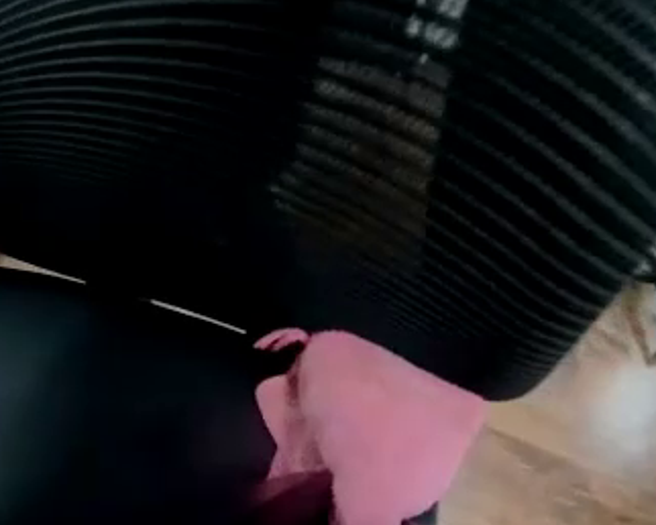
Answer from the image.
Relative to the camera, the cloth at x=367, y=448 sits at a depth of 4 in.
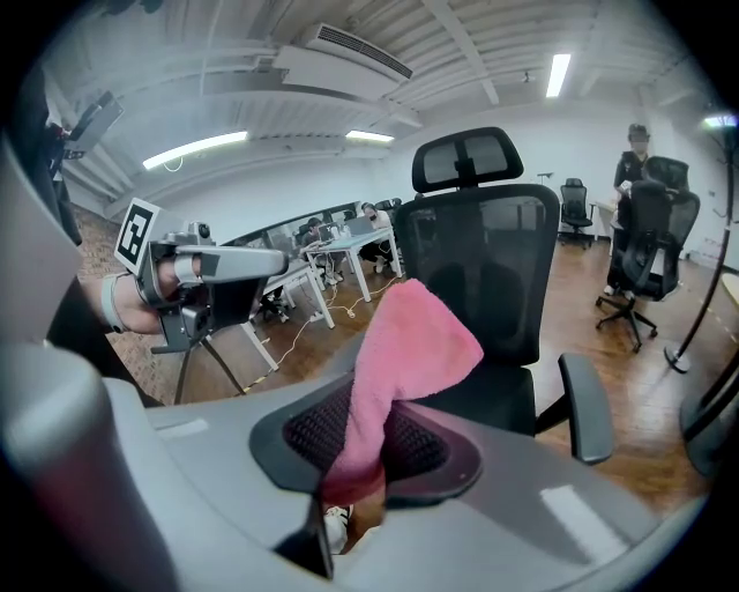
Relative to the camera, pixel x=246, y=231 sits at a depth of 100 in.
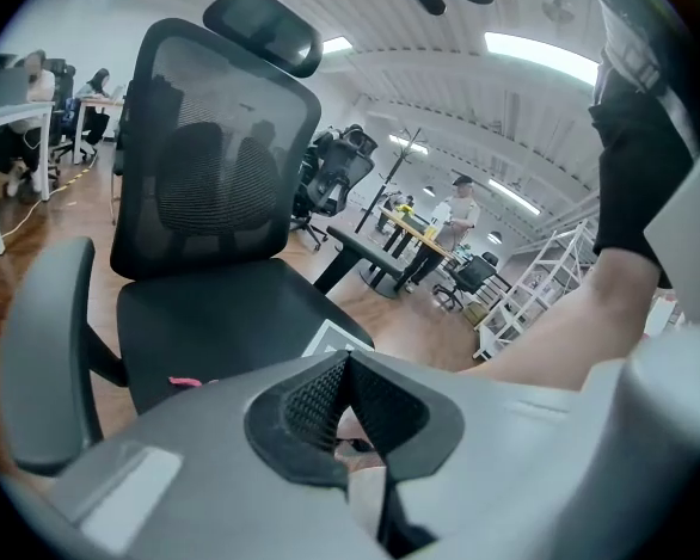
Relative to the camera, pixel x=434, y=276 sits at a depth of 136 in.
